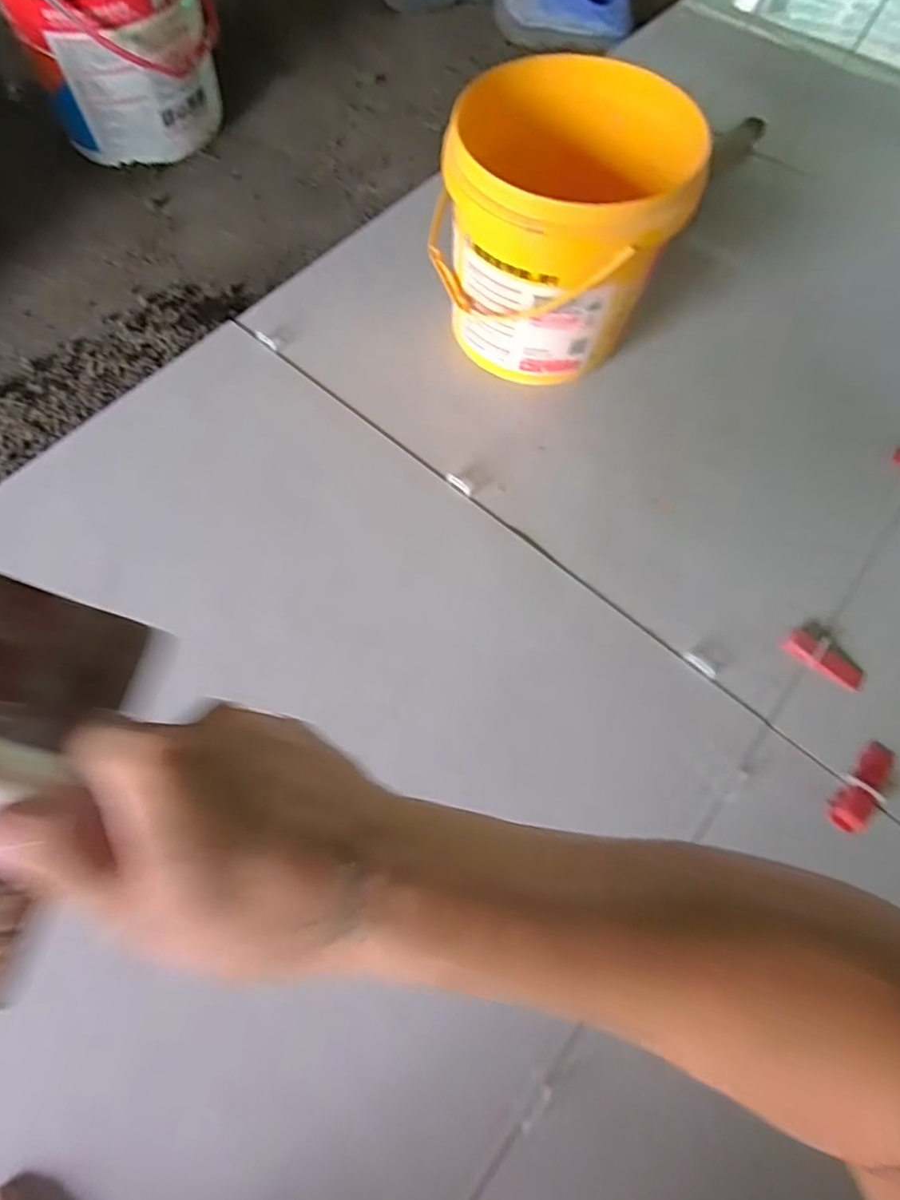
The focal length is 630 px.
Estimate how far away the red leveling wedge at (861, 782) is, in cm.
55.7
